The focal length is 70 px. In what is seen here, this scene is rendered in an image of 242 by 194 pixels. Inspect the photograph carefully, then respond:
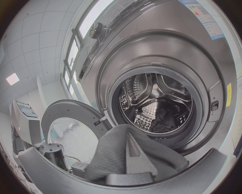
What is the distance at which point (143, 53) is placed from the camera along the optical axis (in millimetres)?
126

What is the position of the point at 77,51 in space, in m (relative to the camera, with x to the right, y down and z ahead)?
(-1.229, -1.288, 1.422)

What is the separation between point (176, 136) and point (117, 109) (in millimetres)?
275

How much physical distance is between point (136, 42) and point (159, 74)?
30.1 centimetres

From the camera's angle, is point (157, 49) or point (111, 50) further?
point (111, 50)

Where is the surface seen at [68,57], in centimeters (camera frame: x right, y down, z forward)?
(-218.1, -163.1, 195.3)

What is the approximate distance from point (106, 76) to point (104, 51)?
78 mm

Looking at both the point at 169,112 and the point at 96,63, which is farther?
the point at 169,112

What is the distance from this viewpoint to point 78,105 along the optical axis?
0.261 metres

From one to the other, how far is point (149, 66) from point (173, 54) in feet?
0.190

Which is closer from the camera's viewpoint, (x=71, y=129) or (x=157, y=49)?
(x=157, y=49)

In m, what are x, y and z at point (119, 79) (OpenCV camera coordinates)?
(-0.005, -0.049, 0.185)

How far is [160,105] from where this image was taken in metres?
0.416

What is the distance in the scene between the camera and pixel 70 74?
2251 mm

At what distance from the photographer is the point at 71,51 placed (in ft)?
5.361

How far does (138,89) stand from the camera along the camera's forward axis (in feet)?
1.595

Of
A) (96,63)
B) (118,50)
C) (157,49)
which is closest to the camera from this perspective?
(157,49)

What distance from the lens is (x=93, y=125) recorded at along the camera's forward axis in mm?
270

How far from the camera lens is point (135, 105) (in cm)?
54.7

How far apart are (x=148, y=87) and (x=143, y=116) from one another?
247 mm

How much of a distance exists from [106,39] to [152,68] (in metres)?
0.145

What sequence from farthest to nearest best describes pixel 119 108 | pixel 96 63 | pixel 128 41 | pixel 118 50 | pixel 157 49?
1. pixel 119 108
2. pixel 96 63
3. pixel 118 50
4. pixel 128 41
5. pixel 157 49

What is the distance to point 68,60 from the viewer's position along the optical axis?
207.2 cm
